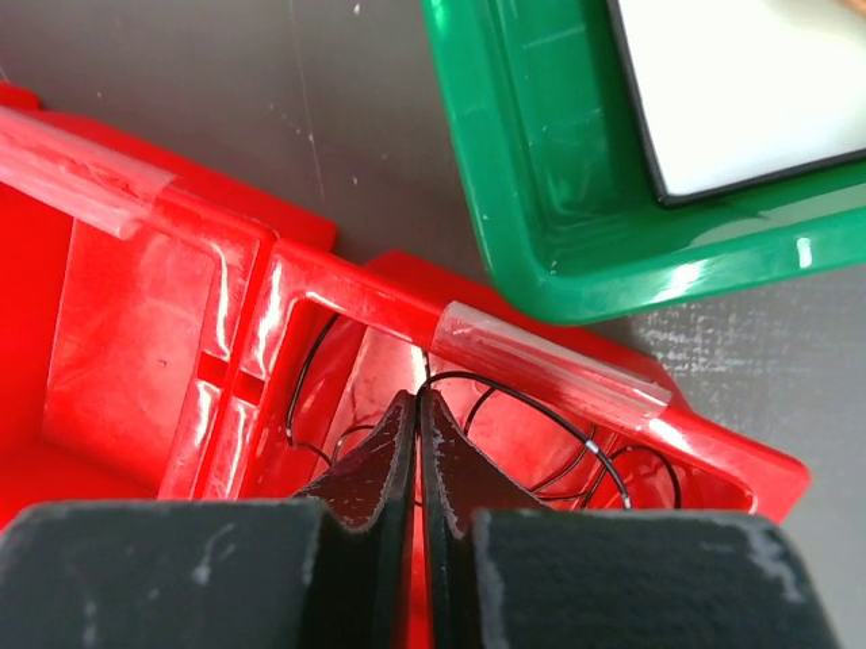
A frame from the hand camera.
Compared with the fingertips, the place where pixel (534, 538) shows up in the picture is lower.
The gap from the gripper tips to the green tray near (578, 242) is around 2.5 inches.
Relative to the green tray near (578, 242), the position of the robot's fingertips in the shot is lower.
